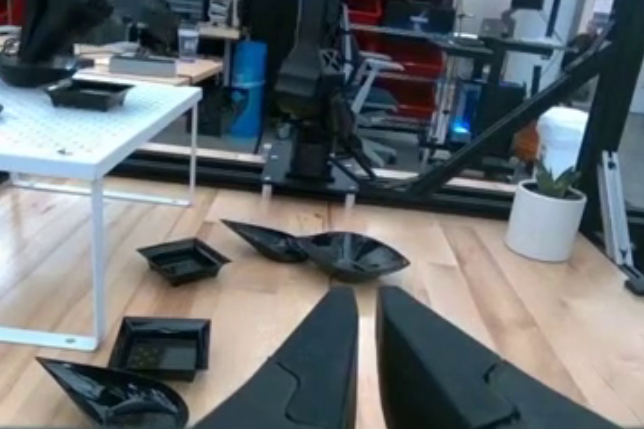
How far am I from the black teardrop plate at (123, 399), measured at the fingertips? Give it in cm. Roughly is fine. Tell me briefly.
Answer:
It's 26 cm.
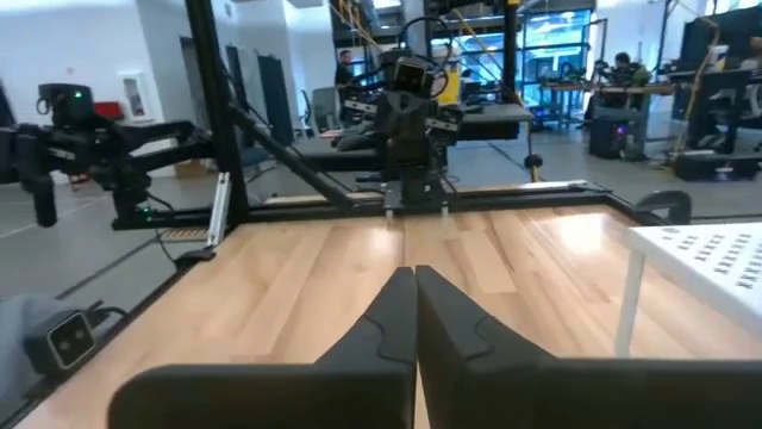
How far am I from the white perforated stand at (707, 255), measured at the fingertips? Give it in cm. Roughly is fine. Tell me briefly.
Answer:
It's 23 cm.
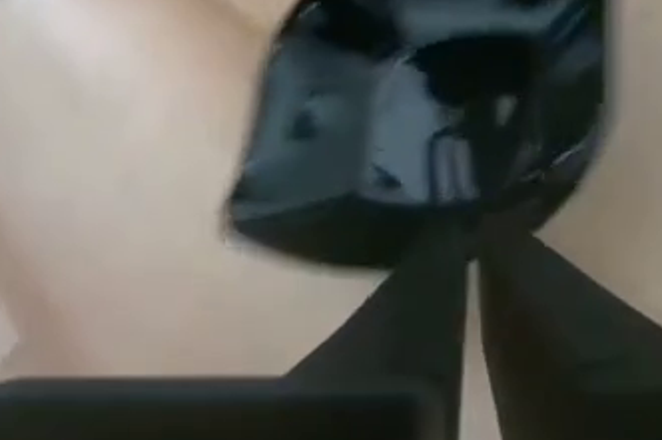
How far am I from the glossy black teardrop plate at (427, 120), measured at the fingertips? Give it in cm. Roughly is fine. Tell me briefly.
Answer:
It's 3 cm.
